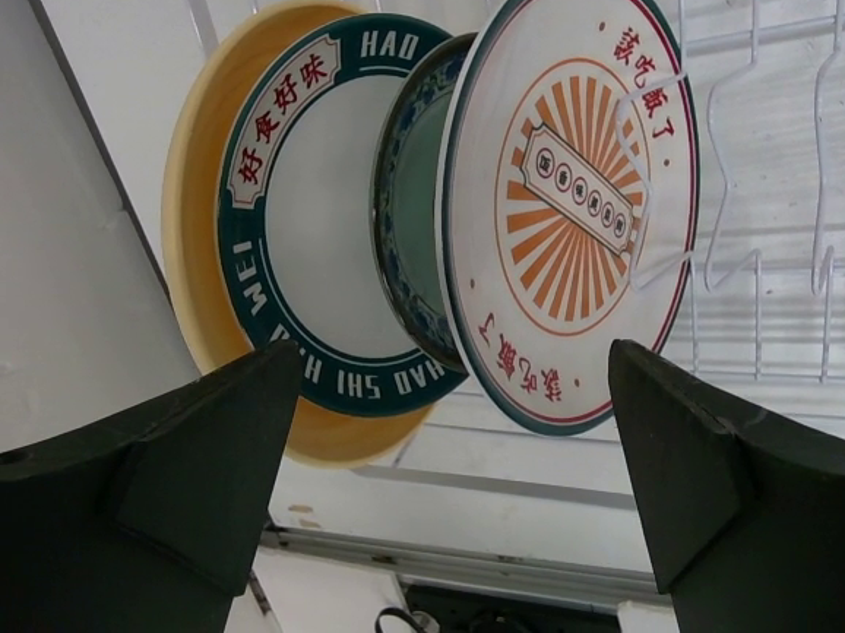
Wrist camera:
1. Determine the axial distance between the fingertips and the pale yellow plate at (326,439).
2.2 cm
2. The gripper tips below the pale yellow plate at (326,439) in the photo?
no
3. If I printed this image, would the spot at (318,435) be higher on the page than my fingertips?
no
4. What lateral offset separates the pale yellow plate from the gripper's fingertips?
left by 5.6 cm
